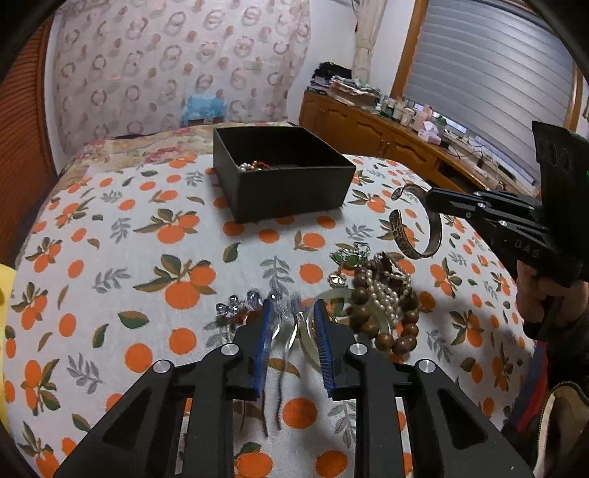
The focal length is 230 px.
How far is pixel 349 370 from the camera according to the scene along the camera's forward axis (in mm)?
70

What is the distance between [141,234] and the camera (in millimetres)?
178

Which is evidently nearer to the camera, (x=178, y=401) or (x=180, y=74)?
(x=178, y=401)

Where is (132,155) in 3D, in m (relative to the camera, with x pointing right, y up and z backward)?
(-0.813, 0.479, -0.852)

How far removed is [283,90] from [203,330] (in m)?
2.25

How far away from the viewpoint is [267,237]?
20.8 cm

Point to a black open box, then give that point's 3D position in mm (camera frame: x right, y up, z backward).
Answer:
[290,177], at (-3, 66, -196)

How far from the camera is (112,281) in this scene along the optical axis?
13.9cm

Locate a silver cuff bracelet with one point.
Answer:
(415,228)

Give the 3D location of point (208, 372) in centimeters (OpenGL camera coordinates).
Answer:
(-2.8, -4.0, -6.3)

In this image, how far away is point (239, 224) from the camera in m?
0.21

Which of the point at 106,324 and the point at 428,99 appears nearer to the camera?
the point at 106,324

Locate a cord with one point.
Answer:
(281, 381)

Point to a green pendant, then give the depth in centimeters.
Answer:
[350, 259], 21.0 centimeters

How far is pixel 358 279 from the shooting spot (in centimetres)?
17.7

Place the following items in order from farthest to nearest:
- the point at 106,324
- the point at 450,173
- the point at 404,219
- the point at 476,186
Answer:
1. the point at 450,173
2. the point at 476,186
3. the point at 404,219
4. the point at 106,324

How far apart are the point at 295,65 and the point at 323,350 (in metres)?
2.33

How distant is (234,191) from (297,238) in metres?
0.07

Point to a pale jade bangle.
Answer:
[313,345]

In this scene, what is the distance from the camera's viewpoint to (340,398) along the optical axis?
65mm

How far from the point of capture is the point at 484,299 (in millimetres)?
211

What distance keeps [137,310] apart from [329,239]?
182 mm

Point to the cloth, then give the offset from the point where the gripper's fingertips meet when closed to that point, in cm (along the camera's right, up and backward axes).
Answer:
[110,257], offset (-16.3, 2.8, -2.3)
